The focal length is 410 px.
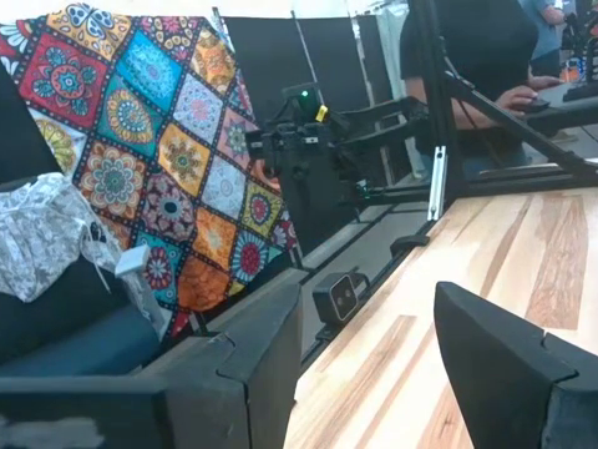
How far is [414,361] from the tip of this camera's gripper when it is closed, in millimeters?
300

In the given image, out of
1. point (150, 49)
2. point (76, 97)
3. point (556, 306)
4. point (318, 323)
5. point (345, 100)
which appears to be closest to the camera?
point (556, 306)

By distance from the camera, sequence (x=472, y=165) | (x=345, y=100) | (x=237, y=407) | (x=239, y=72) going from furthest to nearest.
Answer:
(x=345, y=100)
(x=239, y=72)
(x=472, y=165)
(x=237, y=407)

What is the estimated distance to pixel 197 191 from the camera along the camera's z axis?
7.634 feet

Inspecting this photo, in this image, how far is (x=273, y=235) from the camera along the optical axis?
279.7 cm

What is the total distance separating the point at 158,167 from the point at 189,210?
27.9 centimetres

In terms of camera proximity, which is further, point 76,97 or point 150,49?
point 150,49

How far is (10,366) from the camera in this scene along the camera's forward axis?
4.491 ft

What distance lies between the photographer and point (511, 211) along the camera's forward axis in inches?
24.92

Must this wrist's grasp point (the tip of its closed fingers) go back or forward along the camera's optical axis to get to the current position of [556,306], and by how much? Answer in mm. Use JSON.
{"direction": "forward", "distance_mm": 271}

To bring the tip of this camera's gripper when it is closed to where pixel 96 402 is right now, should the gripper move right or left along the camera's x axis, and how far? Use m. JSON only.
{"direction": "left", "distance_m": 0.037}

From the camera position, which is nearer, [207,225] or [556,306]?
[556,306]

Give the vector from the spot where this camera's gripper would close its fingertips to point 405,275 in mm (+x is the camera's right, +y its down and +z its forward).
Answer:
(126, 49, 433)

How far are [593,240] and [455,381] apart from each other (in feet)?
1.652

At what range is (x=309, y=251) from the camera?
310.3 centimetres

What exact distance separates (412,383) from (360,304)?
158 millimetres

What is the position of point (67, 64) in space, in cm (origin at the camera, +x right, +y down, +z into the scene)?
(-100.4, -69.9, 184.5)

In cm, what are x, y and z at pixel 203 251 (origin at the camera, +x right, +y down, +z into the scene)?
(-53.1, 15.1, 233.4)

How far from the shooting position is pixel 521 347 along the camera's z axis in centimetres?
6.6

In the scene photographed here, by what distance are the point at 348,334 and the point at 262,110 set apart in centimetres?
249.5

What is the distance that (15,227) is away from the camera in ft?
4.721

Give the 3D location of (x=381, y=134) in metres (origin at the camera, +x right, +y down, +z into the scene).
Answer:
(0.190, -0.206, 0.915)

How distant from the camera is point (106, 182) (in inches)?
76.70

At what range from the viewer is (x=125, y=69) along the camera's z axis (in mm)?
2042

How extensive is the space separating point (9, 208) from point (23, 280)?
0.800 ft

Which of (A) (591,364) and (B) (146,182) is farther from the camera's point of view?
(B) (146,182)

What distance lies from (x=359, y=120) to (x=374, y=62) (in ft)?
9.141
